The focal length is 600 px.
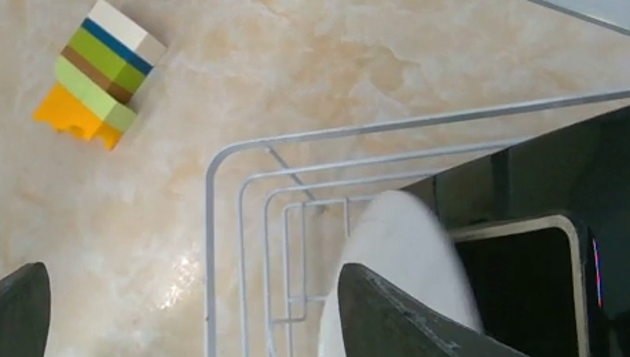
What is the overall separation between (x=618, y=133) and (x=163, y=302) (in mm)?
324

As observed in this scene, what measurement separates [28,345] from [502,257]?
0.575ft

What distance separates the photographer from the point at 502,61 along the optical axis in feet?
1.351

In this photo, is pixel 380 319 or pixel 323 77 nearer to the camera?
pixel 380 319

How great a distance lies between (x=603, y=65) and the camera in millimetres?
397

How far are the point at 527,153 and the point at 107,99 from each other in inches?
12.75

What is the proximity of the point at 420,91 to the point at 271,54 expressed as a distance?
115 millimetres

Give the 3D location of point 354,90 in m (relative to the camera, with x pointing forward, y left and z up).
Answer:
(0.433, -0.026, 0.062)

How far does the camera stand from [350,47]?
441 mm

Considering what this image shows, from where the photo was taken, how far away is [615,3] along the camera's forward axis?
407mm

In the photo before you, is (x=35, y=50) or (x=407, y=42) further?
(x=35, y=50)

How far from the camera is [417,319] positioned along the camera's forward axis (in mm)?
109

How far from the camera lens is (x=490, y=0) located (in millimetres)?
424

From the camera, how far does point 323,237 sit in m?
0.414

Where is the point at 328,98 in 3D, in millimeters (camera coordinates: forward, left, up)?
(437, -7, 57)

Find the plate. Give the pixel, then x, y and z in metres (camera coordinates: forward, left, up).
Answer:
(398,257), at (0.265, -0.034, -0.034)

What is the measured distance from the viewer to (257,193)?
1.424ft
